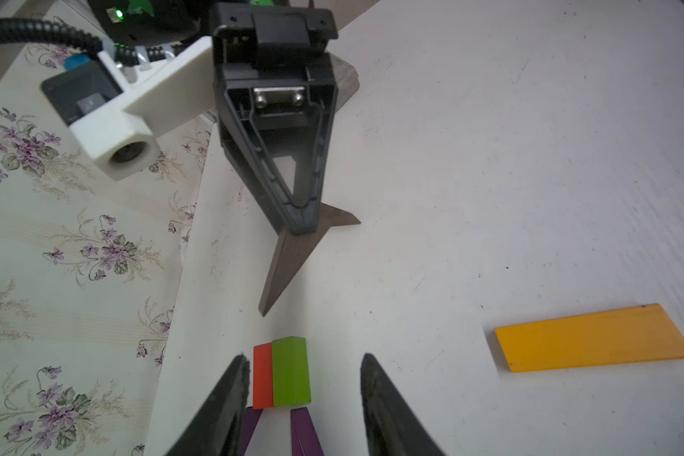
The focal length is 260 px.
| the orange bar at (578, 341) left-right offset from the jaws | 18.5 cm to the right |
| the red block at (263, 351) left/right of gripper | left |
| TCP to the red block along tool axis | 14.4 cm |
| the orange bar at (578, 341) depth | 17.7 cm |
